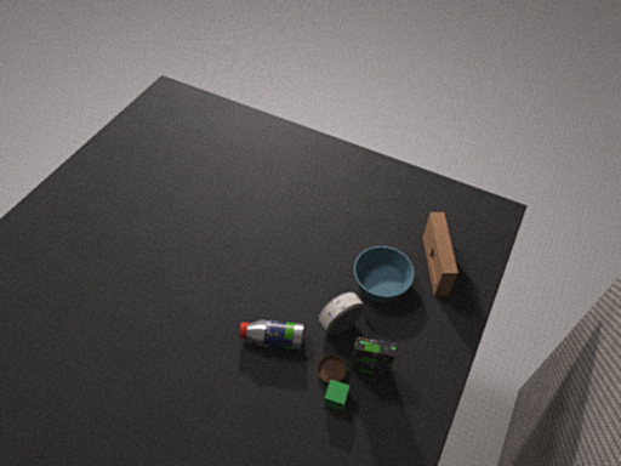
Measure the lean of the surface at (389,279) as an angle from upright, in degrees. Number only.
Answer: 90
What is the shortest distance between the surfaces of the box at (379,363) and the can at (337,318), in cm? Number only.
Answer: 5.2
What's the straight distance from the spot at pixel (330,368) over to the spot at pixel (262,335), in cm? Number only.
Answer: 13.8
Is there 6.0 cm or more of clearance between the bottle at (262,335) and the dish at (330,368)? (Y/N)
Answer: N
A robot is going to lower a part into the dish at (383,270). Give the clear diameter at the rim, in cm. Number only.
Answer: 11.4
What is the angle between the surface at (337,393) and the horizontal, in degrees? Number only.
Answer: 1
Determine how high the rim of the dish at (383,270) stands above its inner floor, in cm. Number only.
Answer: 4.0
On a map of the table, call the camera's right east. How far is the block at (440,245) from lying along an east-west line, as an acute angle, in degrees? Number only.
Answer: 89
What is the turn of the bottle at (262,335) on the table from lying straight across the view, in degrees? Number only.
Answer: 6
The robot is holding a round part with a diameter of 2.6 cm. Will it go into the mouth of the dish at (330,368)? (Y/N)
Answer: Y
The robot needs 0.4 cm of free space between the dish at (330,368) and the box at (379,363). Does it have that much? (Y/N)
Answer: Y
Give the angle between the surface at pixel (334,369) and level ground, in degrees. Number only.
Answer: 0
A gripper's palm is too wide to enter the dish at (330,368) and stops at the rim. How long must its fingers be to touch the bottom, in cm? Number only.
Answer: 0.9
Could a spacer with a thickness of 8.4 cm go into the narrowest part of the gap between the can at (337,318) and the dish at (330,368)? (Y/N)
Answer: N
